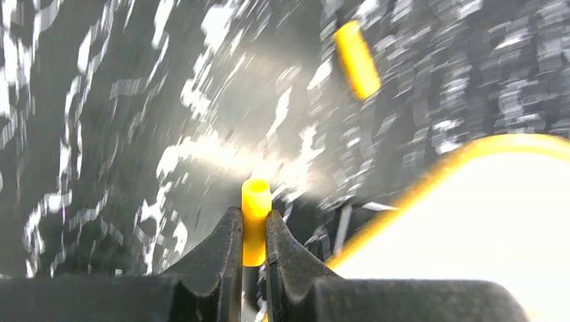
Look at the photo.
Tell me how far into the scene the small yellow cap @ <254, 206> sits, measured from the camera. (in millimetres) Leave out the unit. 131
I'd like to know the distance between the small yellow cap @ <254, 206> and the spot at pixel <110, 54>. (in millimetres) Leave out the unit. 267
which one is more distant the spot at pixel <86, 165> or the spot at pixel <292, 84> spot at pixel <292, 84>
